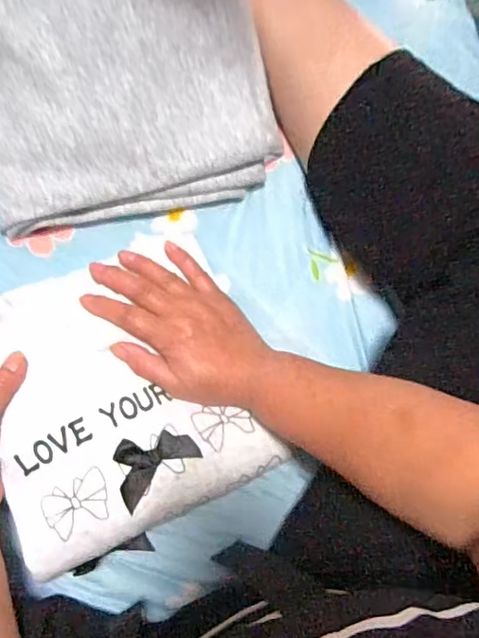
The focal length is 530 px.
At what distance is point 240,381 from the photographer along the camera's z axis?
1.368 feet

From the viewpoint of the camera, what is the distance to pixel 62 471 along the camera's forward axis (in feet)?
1.27

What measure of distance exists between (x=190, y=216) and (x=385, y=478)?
0.28 metres

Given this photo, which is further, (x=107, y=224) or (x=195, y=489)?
(x=107, y=224)

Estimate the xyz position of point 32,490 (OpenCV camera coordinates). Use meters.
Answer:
(-0.160, 0.133, 0.386)

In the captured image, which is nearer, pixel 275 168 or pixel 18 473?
pixel 18 473

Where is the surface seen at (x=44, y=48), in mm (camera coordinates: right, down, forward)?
(-147, -196, 430)

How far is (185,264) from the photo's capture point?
1.520ft

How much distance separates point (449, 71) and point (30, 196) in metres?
0.40

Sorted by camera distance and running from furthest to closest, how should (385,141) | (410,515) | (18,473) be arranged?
(385,141)
(18,473)
(410,515)

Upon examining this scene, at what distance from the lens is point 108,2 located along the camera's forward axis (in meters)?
0.45

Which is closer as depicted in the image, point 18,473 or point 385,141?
point 18,473

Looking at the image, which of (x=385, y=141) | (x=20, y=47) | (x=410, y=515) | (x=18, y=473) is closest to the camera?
(x=410, y=515)

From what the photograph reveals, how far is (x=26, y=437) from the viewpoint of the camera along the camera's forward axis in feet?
1.28

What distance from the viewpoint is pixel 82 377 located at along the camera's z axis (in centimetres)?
41.8

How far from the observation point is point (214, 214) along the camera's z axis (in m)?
0.50

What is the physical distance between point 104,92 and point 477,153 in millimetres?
294

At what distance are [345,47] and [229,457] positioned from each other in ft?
1.11

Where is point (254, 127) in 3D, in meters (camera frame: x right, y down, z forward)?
(0.010, -0.152, 0.473)

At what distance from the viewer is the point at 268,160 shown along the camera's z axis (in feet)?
1.67

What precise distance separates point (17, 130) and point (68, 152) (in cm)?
4.3

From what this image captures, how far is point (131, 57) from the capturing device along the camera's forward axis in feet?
1.50

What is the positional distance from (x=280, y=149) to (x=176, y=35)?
0.12 m
